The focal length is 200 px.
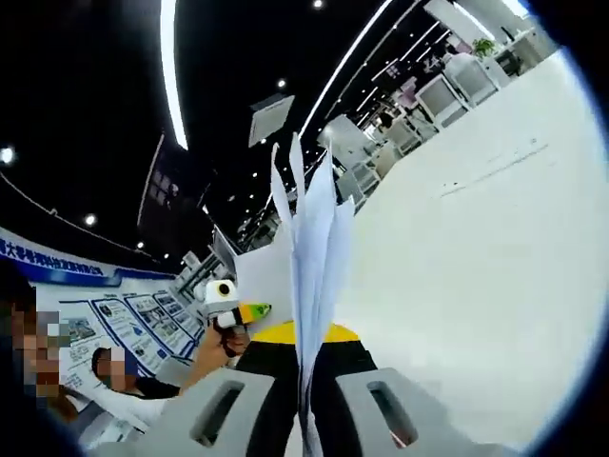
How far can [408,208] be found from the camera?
43.1 centimetres

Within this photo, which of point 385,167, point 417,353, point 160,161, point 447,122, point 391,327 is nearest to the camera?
point 417,353

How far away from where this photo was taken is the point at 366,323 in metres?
0.24

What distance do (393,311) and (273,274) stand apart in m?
0.16

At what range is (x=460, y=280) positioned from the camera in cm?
16.2

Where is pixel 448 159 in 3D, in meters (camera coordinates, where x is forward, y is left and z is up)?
(0.409, -0.384, 0.192)

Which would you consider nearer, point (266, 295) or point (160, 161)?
point (266, 295)

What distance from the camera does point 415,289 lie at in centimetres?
21.8

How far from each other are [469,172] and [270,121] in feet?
11.66

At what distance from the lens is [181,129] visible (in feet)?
5.68

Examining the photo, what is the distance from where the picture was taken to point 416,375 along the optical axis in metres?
0.12

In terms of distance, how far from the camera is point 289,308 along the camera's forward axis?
0.24m

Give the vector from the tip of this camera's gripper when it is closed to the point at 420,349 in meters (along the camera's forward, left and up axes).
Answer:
(0.014, -0.098, -0.057)

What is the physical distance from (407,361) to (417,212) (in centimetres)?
31.4

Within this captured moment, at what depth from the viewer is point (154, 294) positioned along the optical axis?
2.84 meters

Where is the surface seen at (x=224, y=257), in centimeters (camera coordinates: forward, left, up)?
(92.4, 39.7, -12.9)

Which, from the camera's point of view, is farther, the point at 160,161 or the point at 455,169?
the point at 160,161

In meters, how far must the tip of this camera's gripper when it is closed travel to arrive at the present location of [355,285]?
0.26

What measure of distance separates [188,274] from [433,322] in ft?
17.41

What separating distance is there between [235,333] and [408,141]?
3.70 m

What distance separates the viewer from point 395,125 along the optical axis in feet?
9.43

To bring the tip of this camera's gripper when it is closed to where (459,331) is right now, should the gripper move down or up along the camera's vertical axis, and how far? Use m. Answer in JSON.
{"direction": "down", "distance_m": 0.032}

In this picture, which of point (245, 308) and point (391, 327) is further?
point (245, 308)

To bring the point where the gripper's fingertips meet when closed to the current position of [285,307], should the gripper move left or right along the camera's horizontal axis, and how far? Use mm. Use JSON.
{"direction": "left", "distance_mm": 35}

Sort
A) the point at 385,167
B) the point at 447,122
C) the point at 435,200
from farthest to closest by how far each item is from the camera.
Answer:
the point at 385,167 > the point at 447,122 > the point at 435,200

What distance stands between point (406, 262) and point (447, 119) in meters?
1.84

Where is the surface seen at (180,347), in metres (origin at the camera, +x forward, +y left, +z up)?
(2.140, 1.816, -1.689)
